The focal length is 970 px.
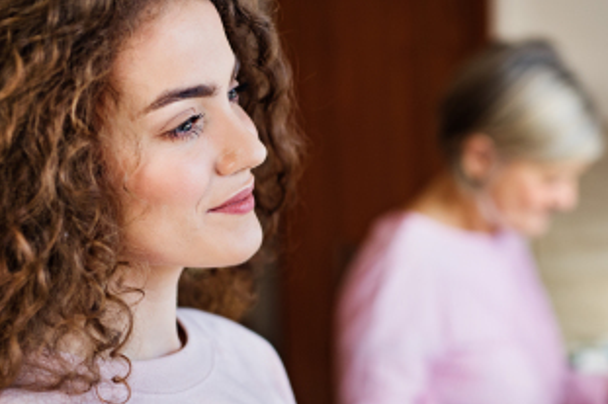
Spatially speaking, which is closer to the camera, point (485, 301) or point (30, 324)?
point (30, 324)

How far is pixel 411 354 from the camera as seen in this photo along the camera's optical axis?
1555mm

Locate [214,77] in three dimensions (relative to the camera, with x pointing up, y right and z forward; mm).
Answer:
(98, -70, 771)

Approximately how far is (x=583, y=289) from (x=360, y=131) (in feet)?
2.32

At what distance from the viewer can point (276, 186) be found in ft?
3.45

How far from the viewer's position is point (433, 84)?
2.52 metres

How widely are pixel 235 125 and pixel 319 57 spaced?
1793 millimetres

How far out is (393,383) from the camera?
4.97 ft

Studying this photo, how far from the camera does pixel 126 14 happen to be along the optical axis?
748mm

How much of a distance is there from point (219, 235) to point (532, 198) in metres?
1.06

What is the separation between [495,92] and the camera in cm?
166

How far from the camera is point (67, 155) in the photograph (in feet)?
2.35

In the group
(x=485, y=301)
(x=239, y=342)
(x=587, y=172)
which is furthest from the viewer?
(x=587, y=172)

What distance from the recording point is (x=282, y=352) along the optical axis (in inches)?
103

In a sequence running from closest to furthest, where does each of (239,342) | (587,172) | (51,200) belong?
(51,200) < (239,342) < (587,172)

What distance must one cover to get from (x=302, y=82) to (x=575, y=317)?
91cm

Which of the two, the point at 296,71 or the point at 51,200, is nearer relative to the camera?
the point at 51,200

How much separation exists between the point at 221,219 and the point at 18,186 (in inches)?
6.0

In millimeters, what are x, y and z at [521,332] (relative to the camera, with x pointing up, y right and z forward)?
(-247, 409, 1790)

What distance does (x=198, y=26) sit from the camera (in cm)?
78

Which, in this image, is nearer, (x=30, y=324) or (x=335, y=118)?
(x=30, y=324)

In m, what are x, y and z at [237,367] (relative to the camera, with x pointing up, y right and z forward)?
(-0.15, -0.06, 0.90)

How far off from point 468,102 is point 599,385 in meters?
0.61
